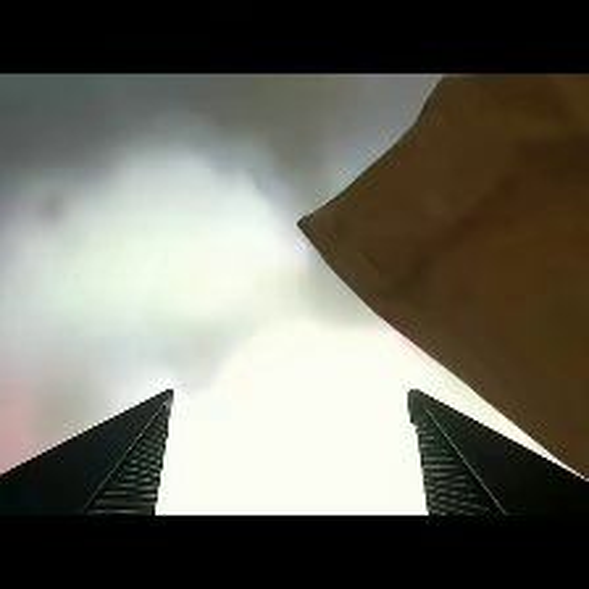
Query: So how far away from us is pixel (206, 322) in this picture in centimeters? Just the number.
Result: 36.5
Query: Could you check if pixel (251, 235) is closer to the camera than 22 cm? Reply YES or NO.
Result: NO
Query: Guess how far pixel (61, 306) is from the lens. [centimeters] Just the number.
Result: 37.1
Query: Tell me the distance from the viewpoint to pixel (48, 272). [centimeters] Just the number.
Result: 37.3
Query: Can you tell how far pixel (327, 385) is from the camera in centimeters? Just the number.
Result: 35.2
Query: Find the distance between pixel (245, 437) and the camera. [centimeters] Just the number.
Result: 36.0
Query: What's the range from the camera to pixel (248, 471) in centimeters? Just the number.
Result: 34.7
